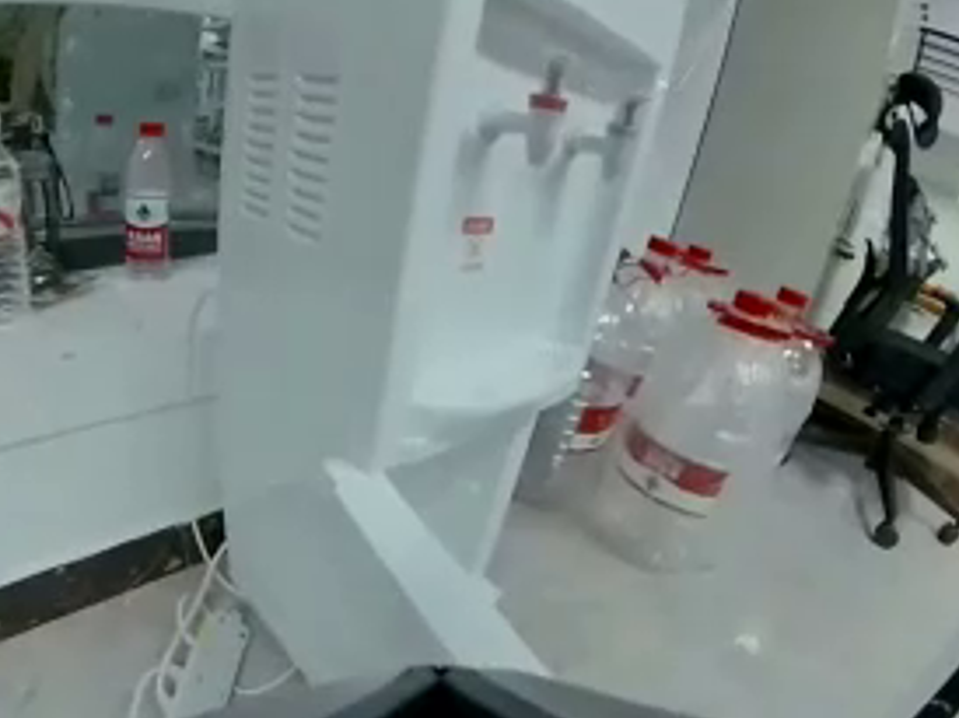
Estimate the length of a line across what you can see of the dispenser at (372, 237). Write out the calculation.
Physical size ≈ 37.6 cm
Endpoints: (221, 220), (611, 265)
Size in pixels = √((611 - 221)² + (265 - 220)²) = 393 px
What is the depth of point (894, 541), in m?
1.14
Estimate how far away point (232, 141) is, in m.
0.42
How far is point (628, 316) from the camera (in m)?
0.94
